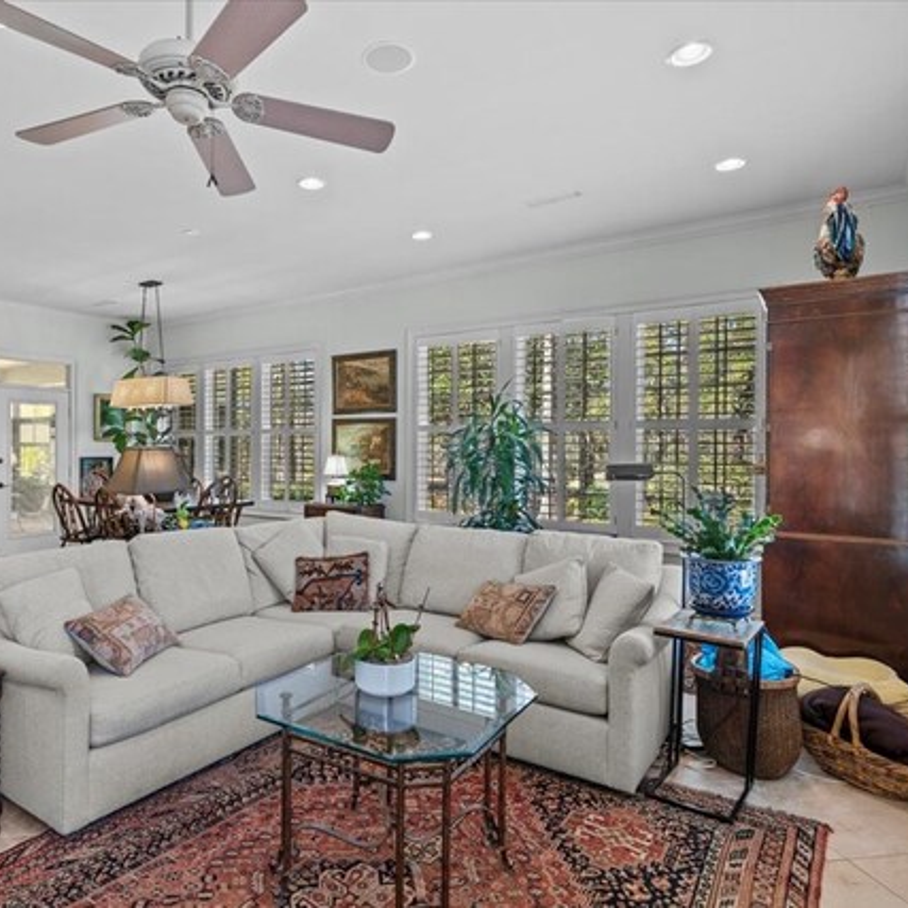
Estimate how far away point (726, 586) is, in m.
2.766
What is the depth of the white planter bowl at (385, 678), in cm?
237.1
